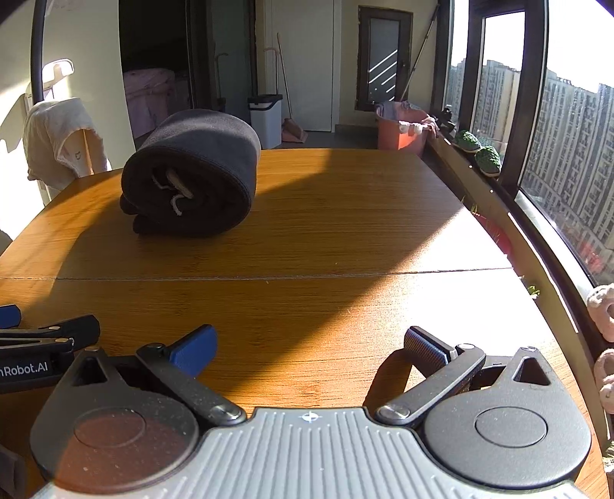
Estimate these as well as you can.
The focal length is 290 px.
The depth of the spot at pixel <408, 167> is 14 inches.
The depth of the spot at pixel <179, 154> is 7 inches.
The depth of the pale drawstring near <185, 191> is 8 inches.
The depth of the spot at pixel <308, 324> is 7 inches.
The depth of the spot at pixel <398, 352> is 6 inches.
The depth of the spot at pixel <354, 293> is 7 inches.
